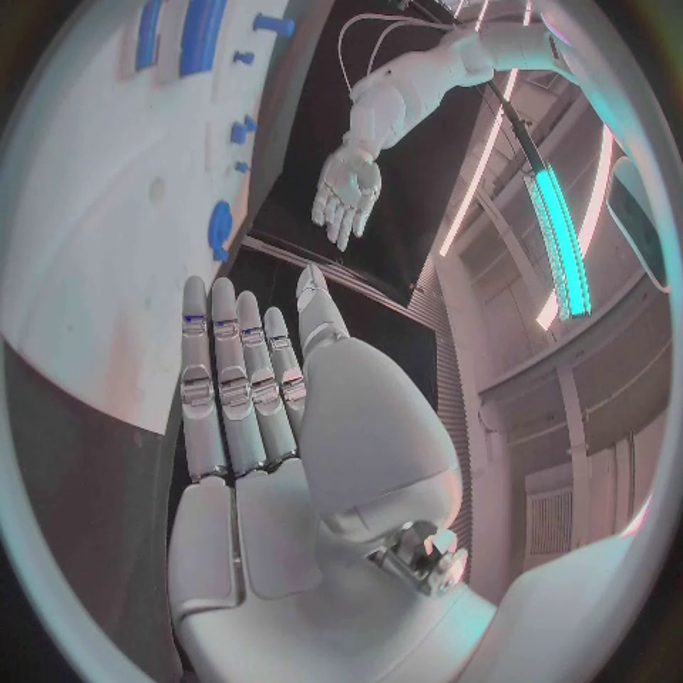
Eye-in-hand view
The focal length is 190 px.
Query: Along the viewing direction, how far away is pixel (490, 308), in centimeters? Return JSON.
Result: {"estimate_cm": 195.3}
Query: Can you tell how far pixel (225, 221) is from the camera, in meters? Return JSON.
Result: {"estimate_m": 0.234}
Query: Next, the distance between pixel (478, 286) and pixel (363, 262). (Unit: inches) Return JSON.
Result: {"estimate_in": 81.2}
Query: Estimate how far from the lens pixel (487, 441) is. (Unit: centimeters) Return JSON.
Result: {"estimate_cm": 120.2}
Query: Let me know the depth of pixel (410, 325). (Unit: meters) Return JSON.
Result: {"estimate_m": 1.217}
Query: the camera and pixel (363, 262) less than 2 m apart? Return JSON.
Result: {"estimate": true}
